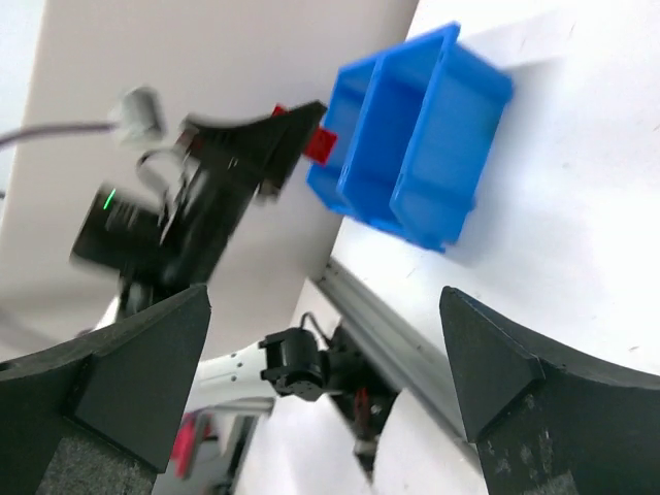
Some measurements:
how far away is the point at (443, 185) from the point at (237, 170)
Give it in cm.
23.7
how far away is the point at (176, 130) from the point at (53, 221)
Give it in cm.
25.0
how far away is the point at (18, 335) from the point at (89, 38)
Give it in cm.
50.7
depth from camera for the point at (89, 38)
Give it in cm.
62.2
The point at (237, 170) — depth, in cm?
35.7
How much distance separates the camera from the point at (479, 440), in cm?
10.8
